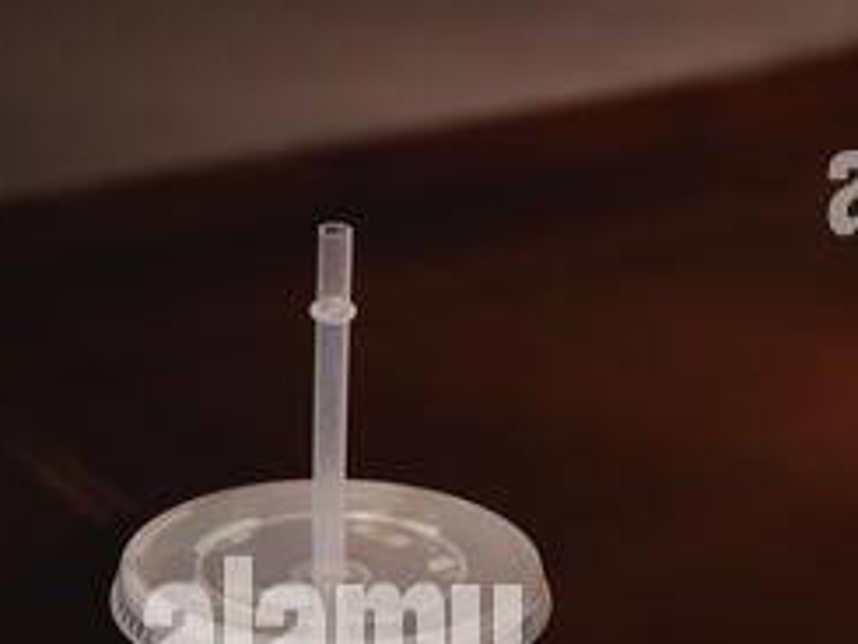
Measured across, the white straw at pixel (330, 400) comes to 0.6 centimetres.
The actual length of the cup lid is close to 9.4 centimetres.
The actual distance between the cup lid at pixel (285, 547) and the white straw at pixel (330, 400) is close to 4.1 centimetres.
